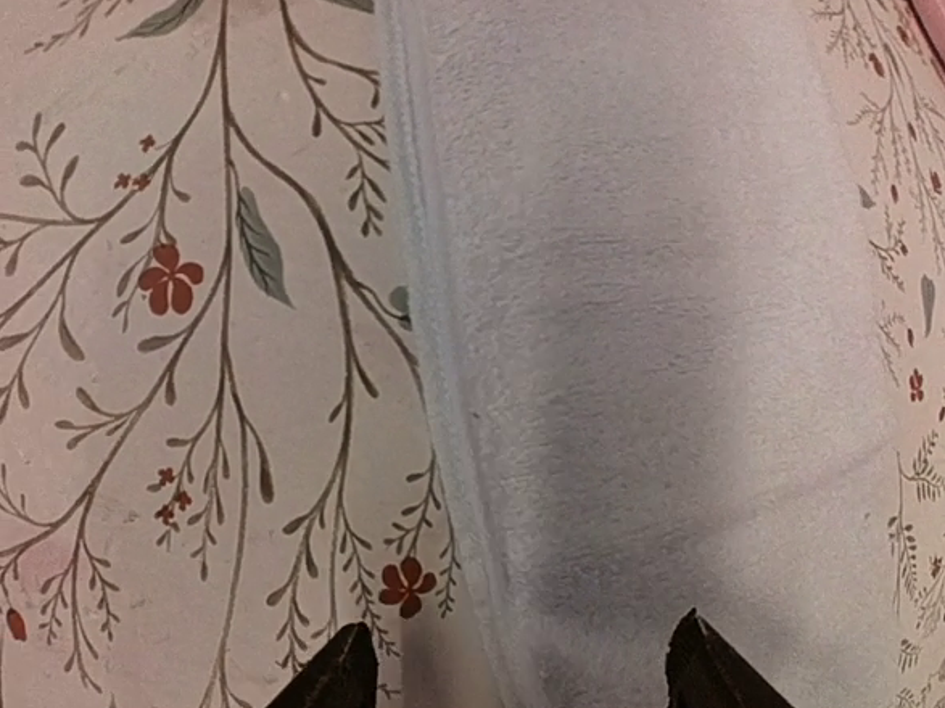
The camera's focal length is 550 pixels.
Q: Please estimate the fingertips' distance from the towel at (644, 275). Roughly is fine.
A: Approx. 4 in
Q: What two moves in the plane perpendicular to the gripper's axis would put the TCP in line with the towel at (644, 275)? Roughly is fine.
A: 1 in to the right / 2 in up
